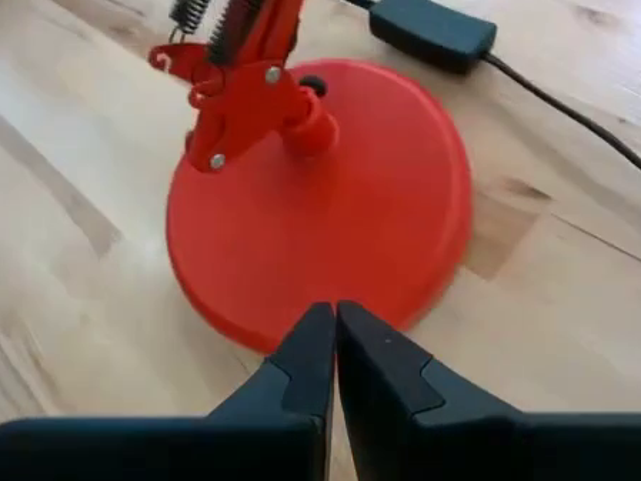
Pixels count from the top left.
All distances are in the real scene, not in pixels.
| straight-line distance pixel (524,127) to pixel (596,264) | 68 millimeters |
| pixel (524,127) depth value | 214 millimeters |
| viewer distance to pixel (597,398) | 171 millimeters |
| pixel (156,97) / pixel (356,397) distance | 261 millimeters |
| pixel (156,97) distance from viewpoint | 290 millimeters |
